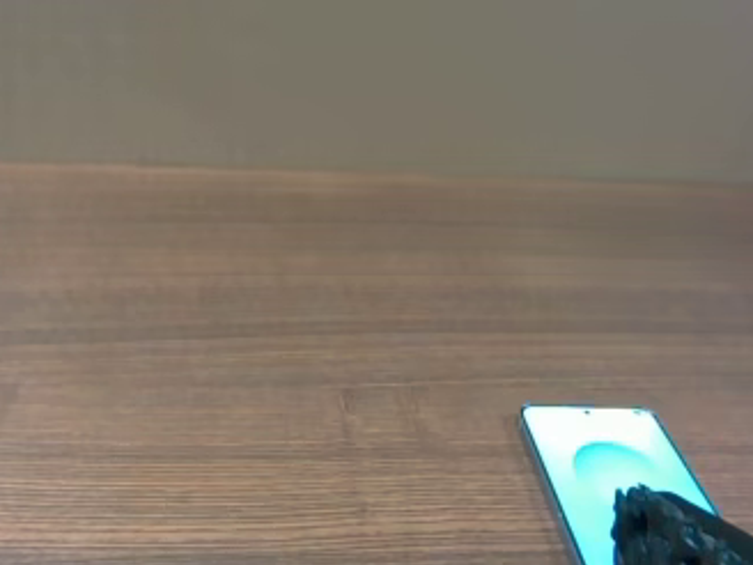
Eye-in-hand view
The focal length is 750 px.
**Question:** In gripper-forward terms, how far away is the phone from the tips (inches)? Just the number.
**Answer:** 8.2

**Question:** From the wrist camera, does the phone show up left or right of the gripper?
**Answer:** right

